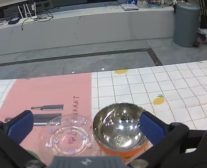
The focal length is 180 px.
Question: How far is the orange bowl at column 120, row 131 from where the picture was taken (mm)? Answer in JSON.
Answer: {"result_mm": 375}

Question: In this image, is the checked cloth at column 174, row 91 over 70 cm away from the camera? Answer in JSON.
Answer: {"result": false}

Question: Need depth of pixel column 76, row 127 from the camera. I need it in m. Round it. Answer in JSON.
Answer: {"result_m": 0.43}

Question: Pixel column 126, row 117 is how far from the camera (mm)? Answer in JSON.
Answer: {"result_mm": 383}

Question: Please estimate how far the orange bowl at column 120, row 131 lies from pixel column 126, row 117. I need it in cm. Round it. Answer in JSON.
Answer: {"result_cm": 3}

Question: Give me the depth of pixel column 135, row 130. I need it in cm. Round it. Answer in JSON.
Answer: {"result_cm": 37}

